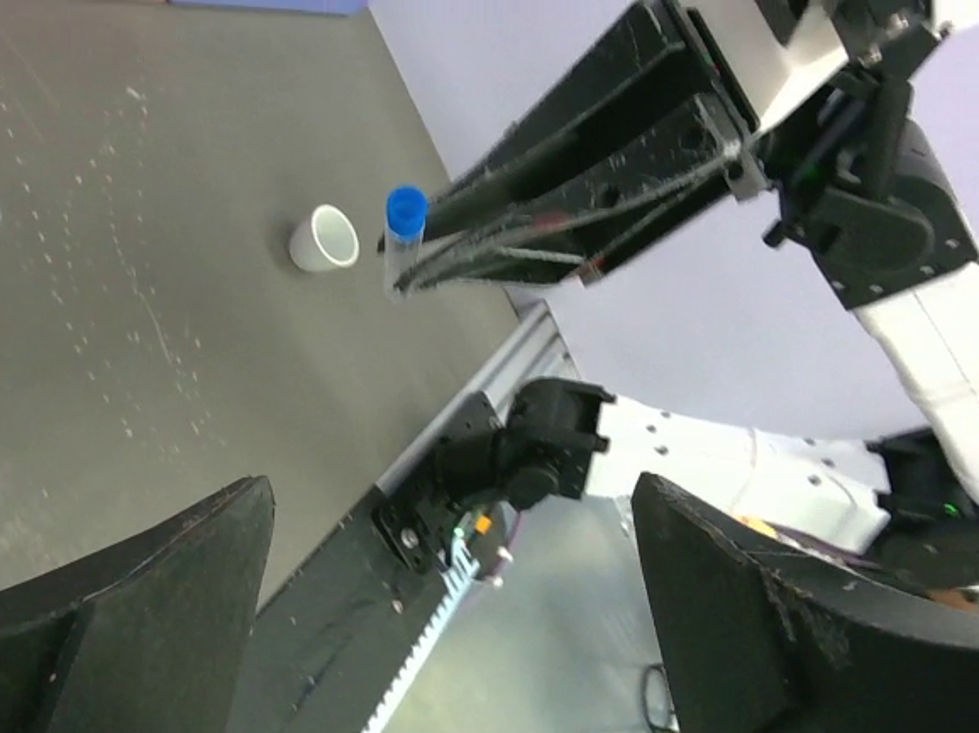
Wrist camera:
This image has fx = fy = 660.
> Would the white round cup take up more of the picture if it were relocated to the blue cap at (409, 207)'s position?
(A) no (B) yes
B
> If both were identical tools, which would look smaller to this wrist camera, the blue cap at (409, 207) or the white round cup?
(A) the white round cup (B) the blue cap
A
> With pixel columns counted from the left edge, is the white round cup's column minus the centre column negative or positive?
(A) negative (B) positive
A
